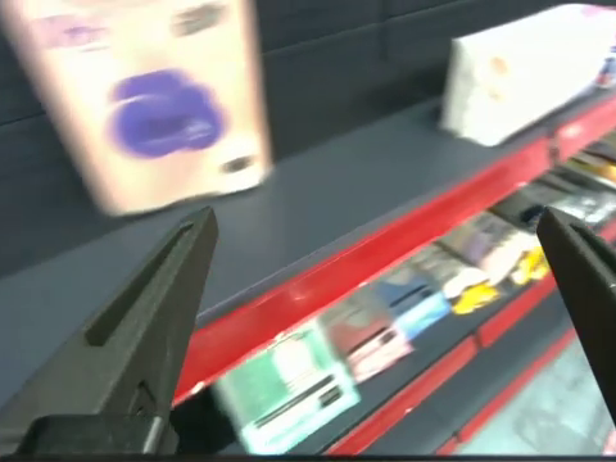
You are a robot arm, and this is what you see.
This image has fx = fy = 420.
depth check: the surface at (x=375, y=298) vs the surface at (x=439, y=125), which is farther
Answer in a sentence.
For the surface at (x=375, y=298) versus the surface at (x=439, y=125), the deeper object is the surface at (x=375, y=298).
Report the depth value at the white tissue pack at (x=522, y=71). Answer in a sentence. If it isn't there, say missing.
The white tissue pack at (x=522, y=71) lies at roughly 38.4 cm from the camera.
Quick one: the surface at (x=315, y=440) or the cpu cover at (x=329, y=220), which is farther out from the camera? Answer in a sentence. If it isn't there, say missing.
missing
